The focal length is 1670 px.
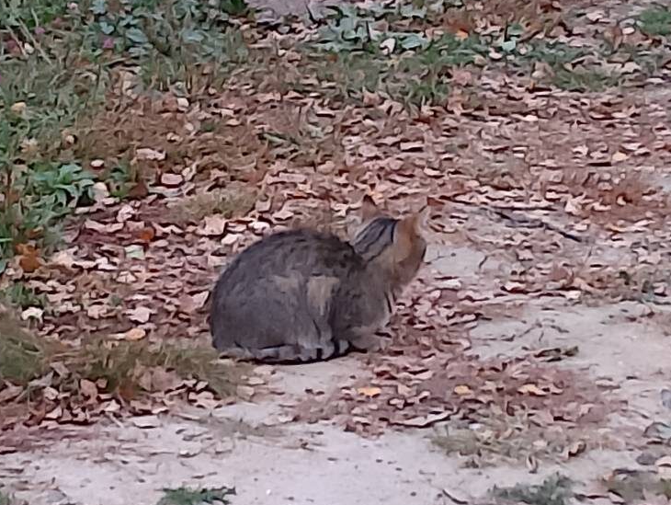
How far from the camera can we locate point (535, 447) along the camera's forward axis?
439 cm

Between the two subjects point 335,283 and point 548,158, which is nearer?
point 335,283

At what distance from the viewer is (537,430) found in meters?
4.49

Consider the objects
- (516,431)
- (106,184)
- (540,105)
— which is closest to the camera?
(516,431)

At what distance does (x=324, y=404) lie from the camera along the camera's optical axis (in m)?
4.71

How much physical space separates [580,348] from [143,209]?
2051mm

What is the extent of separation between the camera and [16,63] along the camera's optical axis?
24.7ft

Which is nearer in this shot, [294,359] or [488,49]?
[294,359]

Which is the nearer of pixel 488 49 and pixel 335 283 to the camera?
pixel 335 283

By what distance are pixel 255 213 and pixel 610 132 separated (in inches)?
73.3

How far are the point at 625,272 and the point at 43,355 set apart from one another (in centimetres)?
201

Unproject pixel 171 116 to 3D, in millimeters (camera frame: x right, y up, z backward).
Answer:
(-705, 585, -7206)

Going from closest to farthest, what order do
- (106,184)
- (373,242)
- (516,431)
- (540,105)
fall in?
(516,431) < (373,242) < (106,184) < (540,105)

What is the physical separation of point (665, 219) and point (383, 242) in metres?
1.46

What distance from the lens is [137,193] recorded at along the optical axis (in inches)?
256

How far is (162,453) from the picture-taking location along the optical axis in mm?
4373

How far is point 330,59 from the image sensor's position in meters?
8.13

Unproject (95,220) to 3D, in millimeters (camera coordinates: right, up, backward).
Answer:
(-896, 120, -6258)

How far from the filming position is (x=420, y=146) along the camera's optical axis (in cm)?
711

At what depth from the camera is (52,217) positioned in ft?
20.2

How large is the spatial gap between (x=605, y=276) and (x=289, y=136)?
191 cm

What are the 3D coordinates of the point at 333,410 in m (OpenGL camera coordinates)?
(-0.01, -0.44, -4.66)

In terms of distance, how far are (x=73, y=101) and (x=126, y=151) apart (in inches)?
19.3
